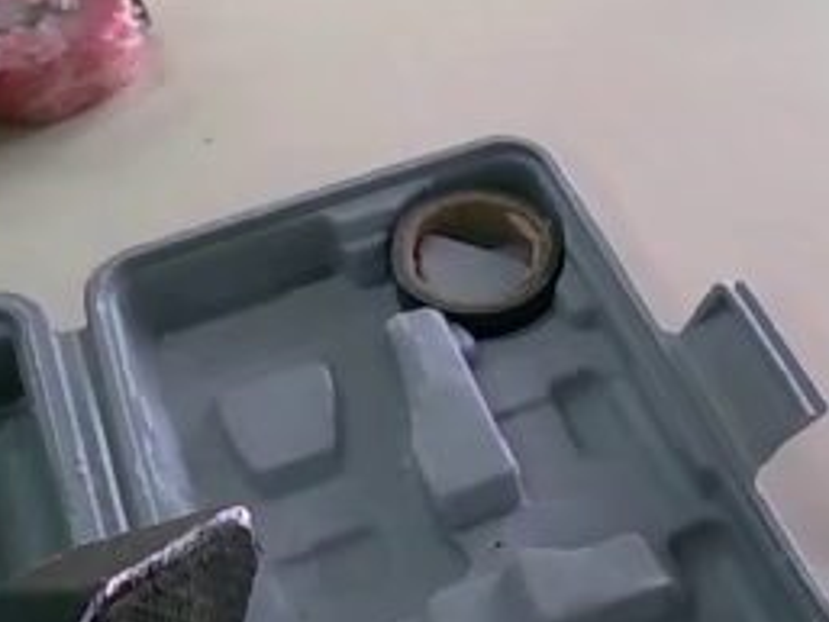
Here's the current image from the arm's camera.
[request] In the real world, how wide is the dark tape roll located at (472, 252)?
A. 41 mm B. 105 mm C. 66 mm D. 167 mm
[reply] A.
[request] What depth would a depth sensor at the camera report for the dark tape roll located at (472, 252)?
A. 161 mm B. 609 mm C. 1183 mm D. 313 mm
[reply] D.
